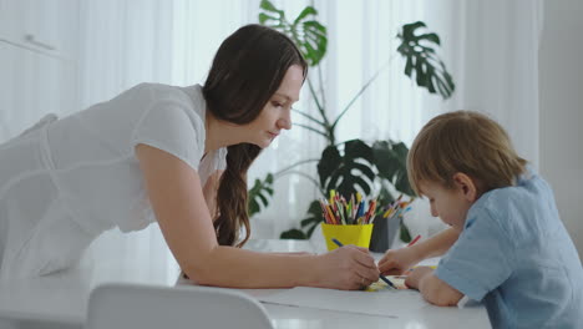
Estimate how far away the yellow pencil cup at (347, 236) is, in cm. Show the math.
Edge pixels: (321, 231), (372, 232)
Actual span ≈ 10.1 cm
Apparent span = √((372 − 321)² + (232 − 231)²) = 51 px
Focal length ≈ 570 px
Depth = focal length × actual span / apparent span = 570 × 10.1 / 51 = 112.9 cm
